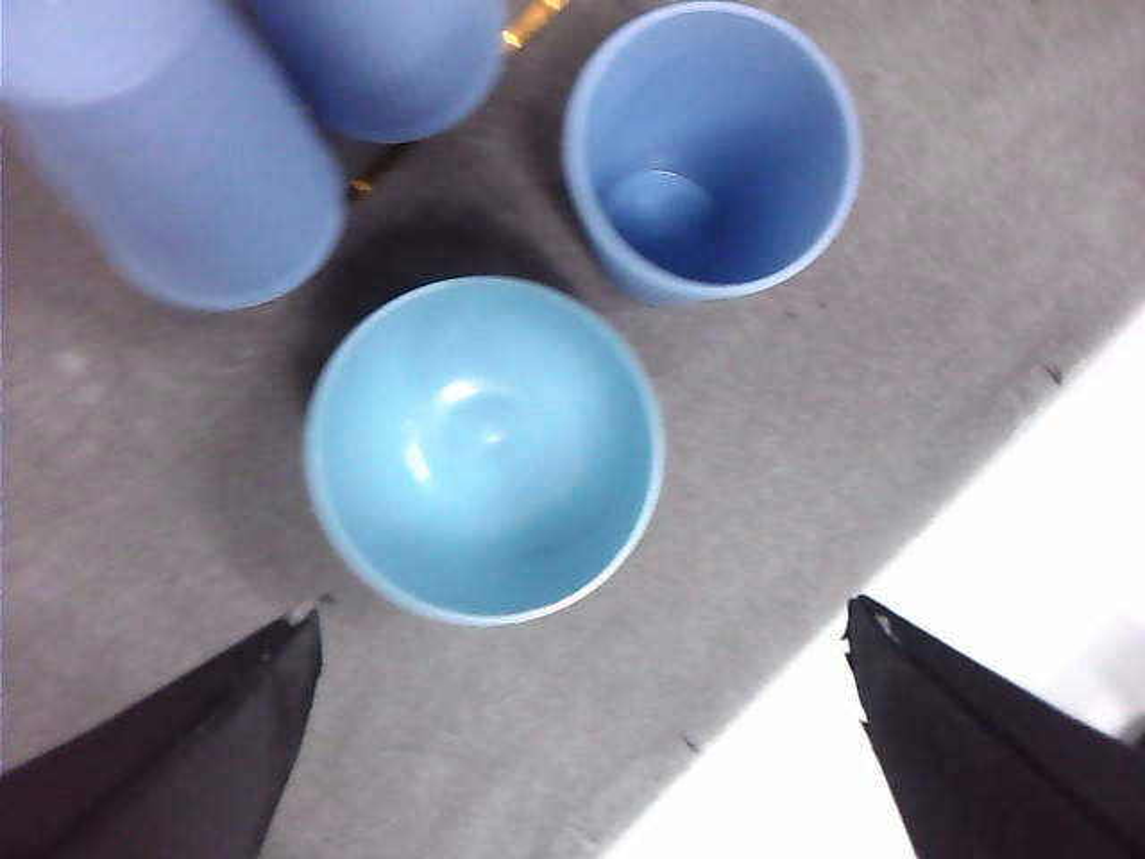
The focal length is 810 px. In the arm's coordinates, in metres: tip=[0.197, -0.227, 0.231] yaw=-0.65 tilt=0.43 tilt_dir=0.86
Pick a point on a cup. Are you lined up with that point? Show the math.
Cup: pixel (712, 147)
Spot straight below the gripper: (576, 546)
Error right in the picture ~ 0.051 m
Error up in the picture ~ 0.148 m
Picture right, in the arm's axes = (cos(yaw), sin(yaw)) = (cos(-0.65), sin(-0.65)) = (0.796, -0.605)
Picture up, in the arm's axes = (-sin(yaw), cos(yaw)) = (0.605, 0.796)
Move = error right * picture right + error up * picture up = 0.051 * (0.796, -0.605) + 0.148 * (0.605, 0.796) = (0.130, 0.087) m
New position = tip + move = (0.197, -0.227) + (0.130, 0.087) = (0.327, -0.140) m
Length of the move = sqrt(0.130**2 + 0.087**2) = 0.156 m
Lined up (within 0.02 m)? 0.156 >= 0.02, so no
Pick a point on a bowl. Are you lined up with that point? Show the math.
Bowl: pixel (483, 455)
Spot straight below the gripper: (576, 546)
Error right in the picture ~ -0.037 m
Error up in the picture ~ 0.035 m
Picture right, in the arm's axes = (cos(yaw), sin(yaw)) = (cos(-0.65), sin(-0.65)) = (0.796, -0.605)
Picture up, in the arm's axes = (-sin(yaw), cos(yaw)) = (0.605, 0.796)
Move = error right * picture right + error up * picture up = -0.037 * (0.796, -0.605) + 0.035 * (0.605, 0.796) = (-0.008, 0.050) m
New position = tip + move = (0.197, -0.227) + (-0.008, 0.050) = (0.189, -0.177) m
Length of the move = sqrt((-0.008)**2 + 0.050**2) = 0.051 m
Lined up (within 0.02 m)? 0.051 >= 0.02, so no
